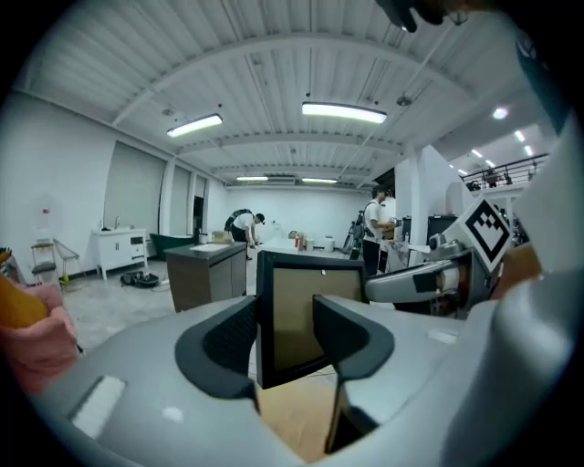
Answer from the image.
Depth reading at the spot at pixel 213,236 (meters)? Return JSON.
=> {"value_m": 1.54}
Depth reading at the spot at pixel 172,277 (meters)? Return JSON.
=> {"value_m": 0.96}
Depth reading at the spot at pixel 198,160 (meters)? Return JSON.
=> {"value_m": 3.54}
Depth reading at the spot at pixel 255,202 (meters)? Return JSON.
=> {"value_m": 5.27}
